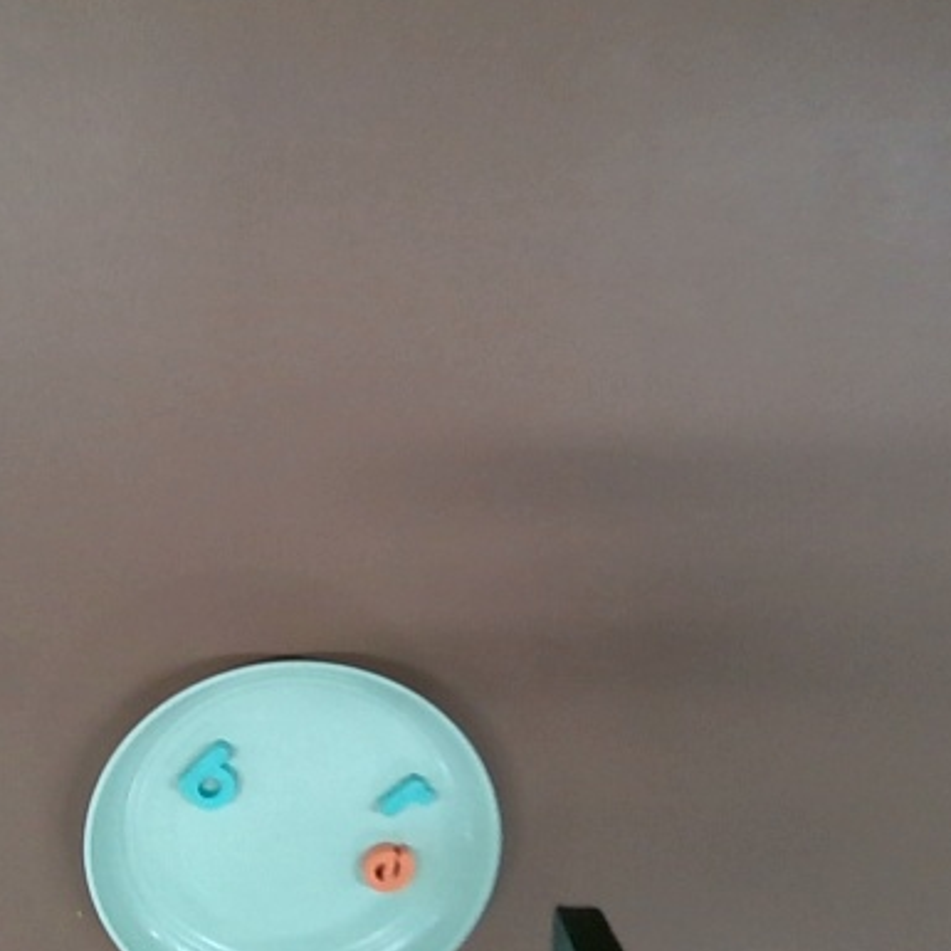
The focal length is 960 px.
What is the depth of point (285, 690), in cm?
45.2
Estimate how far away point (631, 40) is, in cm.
38.8
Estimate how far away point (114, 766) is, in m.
0.433
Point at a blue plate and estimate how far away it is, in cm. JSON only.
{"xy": [240, 808], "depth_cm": 47.0}
